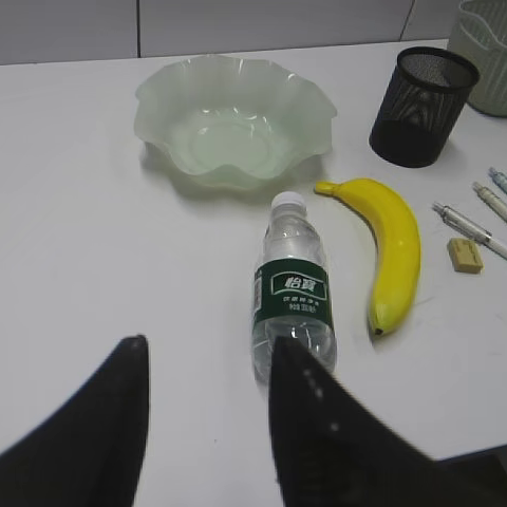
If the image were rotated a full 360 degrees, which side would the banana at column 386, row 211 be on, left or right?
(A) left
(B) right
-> (B) right
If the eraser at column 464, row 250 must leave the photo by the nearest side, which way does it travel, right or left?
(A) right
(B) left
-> (A) right
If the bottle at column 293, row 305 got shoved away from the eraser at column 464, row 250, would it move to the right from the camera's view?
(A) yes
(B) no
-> (B) no
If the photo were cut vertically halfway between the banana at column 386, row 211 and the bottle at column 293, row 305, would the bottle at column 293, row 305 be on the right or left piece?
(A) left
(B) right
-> (A) left
